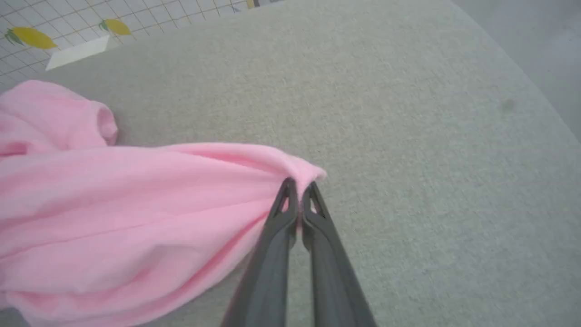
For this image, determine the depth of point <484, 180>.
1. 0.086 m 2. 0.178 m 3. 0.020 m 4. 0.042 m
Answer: 2
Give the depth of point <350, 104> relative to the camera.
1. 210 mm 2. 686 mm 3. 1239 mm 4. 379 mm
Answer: 1
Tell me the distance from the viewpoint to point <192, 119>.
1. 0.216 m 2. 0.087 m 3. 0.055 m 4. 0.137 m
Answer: 1
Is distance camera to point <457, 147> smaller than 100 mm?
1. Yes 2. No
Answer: 2
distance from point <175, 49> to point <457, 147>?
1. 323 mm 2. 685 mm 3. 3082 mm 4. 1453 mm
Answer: 1
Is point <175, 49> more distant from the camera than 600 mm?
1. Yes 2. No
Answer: 2
